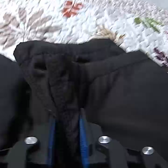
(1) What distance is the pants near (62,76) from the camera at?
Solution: ~13.6 cm.
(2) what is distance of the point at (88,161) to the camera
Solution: ~7.1 cm.
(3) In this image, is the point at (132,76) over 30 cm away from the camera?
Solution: No.
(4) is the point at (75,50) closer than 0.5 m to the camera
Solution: Yes.
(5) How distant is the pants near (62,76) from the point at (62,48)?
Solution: ~8.3 cm.
